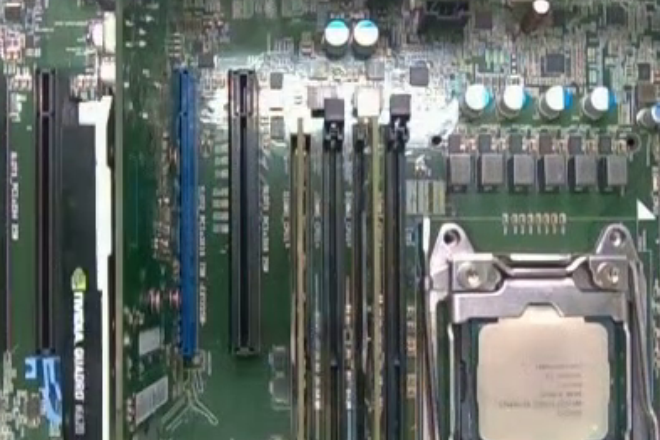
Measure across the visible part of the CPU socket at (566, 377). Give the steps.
True size ≈ 7.7 cm
Edge pixels: (420, 381), (648, 376)
Size in the image = √((648 − 420)² + (381 − 376)²) = 228 px
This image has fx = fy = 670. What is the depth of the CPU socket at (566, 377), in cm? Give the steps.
Depth = focal length × true size ÷ size in the image = 670 × 7.7 ÷ 228 = 22.6 cm
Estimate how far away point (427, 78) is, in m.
0.221
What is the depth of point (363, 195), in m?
0.219
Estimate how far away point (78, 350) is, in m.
0.147
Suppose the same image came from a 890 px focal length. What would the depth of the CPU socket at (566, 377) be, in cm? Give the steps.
Depth = focal length × true size ÷ size in the image = 890 × 7.7 ÷ 228 = 30.1 cm
